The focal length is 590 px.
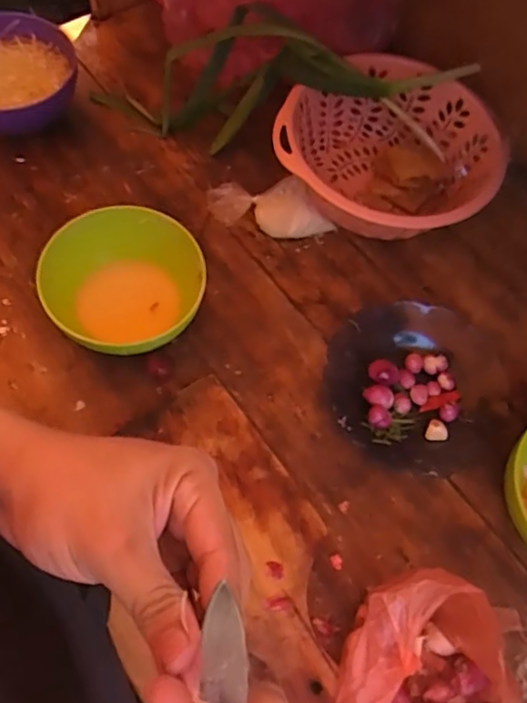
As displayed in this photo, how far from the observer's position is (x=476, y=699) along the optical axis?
475mm

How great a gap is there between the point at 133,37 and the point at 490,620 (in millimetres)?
809

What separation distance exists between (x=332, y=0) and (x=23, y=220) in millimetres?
420

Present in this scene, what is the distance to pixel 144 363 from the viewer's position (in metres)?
0.584

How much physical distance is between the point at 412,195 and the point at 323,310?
0.169 meters

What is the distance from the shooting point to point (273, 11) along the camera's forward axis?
63.5 cm

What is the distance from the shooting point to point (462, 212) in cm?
60.0

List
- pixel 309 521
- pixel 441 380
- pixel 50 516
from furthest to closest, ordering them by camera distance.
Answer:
pixel 441 380 > pixel 309 521 > pixel 50 516

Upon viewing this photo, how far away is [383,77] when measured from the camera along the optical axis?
2.217 ft

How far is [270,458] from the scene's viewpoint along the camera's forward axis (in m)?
0.550

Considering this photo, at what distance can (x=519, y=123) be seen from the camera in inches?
27.39

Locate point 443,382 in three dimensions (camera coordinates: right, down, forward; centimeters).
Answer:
(18.3, 3.1, 59.3)

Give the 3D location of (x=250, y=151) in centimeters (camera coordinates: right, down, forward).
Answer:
(-1.6, -24.6, 72.5)

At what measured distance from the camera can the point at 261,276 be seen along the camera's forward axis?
64.9 cm

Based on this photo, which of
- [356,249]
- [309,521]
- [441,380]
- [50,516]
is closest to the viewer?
[50,516]

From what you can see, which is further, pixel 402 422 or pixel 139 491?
pixel 402 422

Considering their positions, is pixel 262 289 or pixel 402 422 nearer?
pixel 402 422

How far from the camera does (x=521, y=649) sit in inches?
20.03

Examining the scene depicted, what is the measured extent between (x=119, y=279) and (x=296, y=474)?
0.260 meters

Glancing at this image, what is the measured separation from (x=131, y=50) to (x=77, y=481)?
2.410 feet

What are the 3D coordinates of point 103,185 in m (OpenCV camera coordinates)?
(-0.186, -0.193, 0.684)

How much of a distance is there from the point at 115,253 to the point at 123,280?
0.028 meters

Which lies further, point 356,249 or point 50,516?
point 356,249
